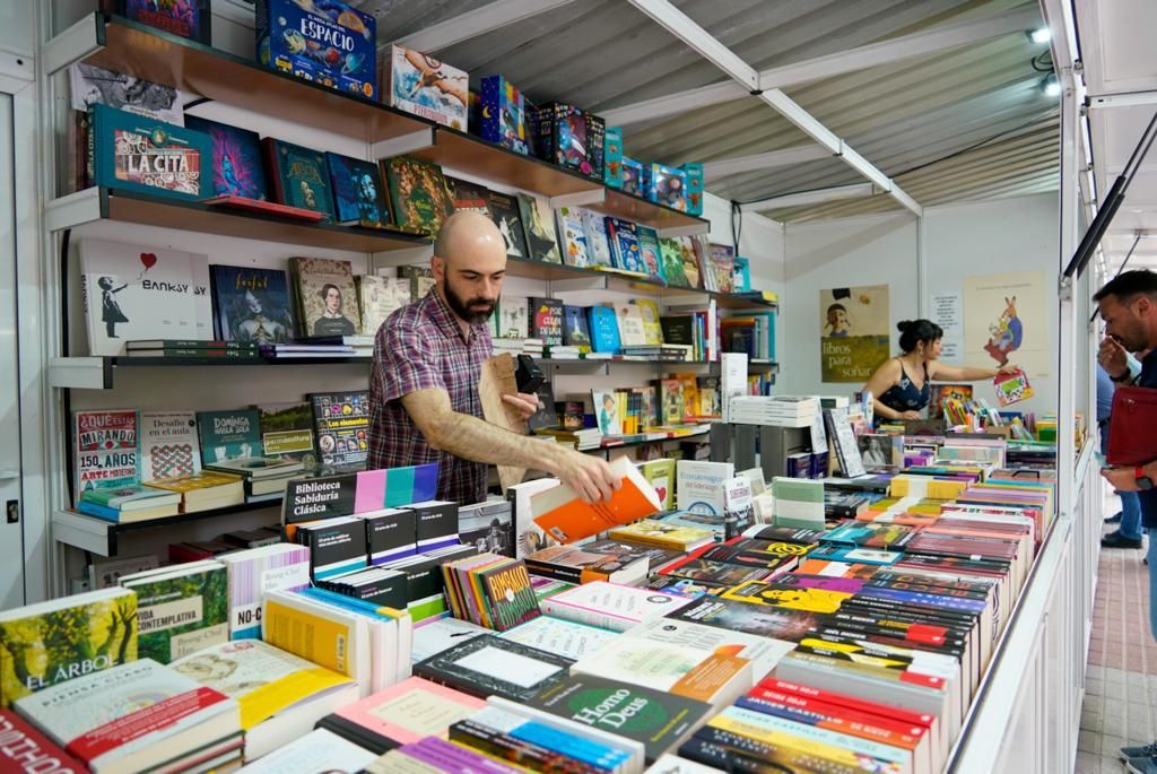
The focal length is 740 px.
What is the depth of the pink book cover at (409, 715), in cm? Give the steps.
Opposite edges: (354, 723), (482, 699)
Actual span ≈ 18.4 cm
Apparent span = √((482 − 354)² + (723 − 699)²) = 130 px
Depth = focal length × actual span ÷ apparent span = 740 × 18.4 ÷ 130 = 104.7 cm
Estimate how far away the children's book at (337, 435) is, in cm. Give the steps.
Opposite edges: (336, 392), (336, 470)
Actual span ≈ 32.0 cm
Apparent span = 470 − 392 = 78 px
Depth = focal length × actual span ÷ apparent span = 740 × 32.0 ÷ 78 = 303.6 cm
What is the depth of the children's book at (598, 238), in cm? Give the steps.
Opposite edges: (592, 210), (601, 267)
Actual span ≈ 35.2 cm
Apparent span = √((601 − 592)² + (267 − 210)²) = 58 px
Depth = focal length × actual span ÷ apparent span = 740 × 35.2 ÷ 58 = 449.1 cm
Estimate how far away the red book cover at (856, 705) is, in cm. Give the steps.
Opposite edges: (760, 682), (931, 723)
Actual span ≈ 23.7 cm
Apparent span = √((931 − 760)² + (723 − 682)²) = 176 px
Depth = focal length × actual span ÷ apparent span = 740 × 23.7 ÷ 176 = 99.6 cm
